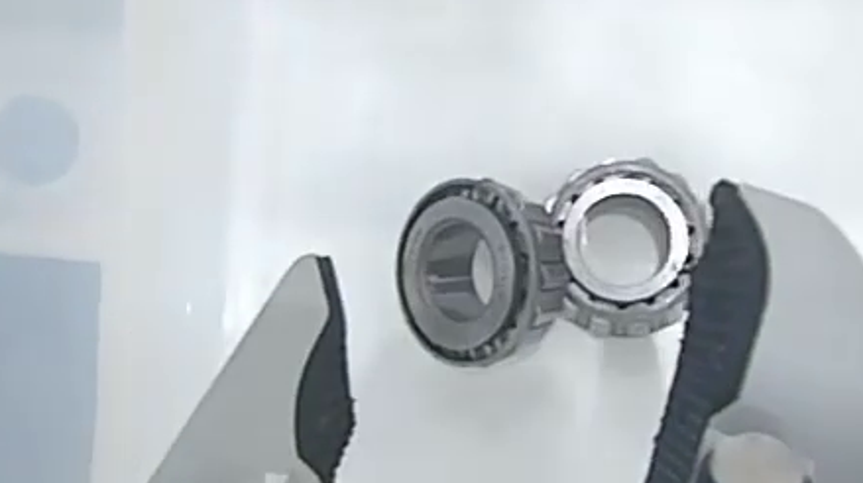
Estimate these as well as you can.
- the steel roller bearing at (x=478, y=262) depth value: 188mm
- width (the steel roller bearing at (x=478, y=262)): 34mm
